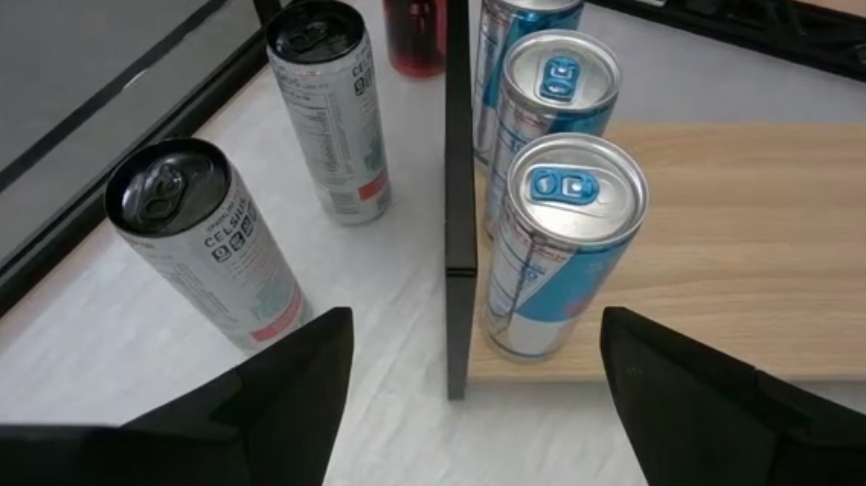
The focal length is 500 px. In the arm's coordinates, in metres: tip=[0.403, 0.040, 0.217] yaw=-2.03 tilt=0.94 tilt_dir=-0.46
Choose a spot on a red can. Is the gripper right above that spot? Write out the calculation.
Red can: at (415, 6)
Going straight down, the gripper lands at: (444, 478)
Offset right in the picture ≈ -0.022 m
Offset up in the picture ≈ 0.347 m
Picture right, in the arm's axes = (cos(yaw), sin(yaw)) = (cos(-2.03), sin(-2.03)) = (-0.443, -0.896)
Picture up, in the arm's axes = (-sin(yaw), cos(yaw)) = (0.896, -0.443)
Move = offset right × picture right + offset up × picture up = -0.022 × (-0.443, -0.896) + 0.347 × (0.896, -0.443) = (0.321, -0.134) m
Goal = tip + move = (0.403, 0.040) + (0.321, -0.134) = (0.724, -0.094) m
Distance to move = √(0.321² + (-0.134)²) = 0.348 m
Lined up (within 0.02 m)? 0.348 ≥ 0.02, so no
